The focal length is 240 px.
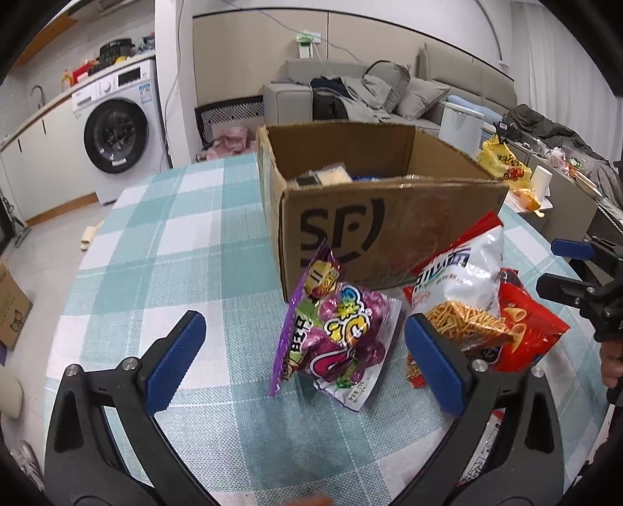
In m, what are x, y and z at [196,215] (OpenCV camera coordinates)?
(-0.177, -0.047, 0.360)

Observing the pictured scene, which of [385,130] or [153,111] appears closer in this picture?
[385,130]

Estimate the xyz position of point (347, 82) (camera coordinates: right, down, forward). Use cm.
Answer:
(32.5, -124.9, 152.7)

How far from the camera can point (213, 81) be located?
1.584 meters

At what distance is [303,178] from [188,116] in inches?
70.09

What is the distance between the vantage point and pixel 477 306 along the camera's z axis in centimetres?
13.1

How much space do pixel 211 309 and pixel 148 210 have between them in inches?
10.89

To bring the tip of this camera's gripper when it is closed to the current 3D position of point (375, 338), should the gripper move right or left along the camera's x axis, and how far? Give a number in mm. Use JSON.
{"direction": "right", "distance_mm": 56}

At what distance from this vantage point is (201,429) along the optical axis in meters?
0.131

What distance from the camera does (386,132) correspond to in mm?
320

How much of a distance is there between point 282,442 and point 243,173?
466 mm

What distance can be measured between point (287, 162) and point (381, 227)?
195 mm

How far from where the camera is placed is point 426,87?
151.6 centimetres

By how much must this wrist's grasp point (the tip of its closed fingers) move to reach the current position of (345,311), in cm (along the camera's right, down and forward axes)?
(2.9, 1.3, 3.2)

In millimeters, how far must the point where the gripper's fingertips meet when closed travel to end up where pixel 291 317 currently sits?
30

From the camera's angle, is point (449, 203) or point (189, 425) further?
point (449, 203)

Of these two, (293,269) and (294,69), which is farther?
(294,69)

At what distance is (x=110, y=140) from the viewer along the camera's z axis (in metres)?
1.161

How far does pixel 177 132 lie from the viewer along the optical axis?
1413 mm

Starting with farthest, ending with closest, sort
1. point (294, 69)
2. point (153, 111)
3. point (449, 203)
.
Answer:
point (294, 69)
point (153, 111)
point (449, 203)

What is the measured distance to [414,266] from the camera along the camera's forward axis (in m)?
0.233

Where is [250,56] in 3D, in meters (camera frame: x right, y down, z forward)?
(-0.454, -1.568, 1.509)

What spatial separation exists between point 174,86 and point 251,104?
2.574ft

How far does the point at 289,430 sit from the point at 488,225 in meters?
0.228

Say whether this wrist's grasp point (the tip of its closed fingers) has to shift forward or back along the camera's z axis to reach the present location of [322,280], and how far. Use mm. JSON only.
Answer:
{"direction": "forward", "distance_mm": 42}

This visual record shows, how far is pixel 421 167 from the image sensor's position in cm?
32.9

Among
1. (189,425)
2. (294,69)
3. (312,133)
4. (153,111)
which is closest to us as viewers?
(189,425)
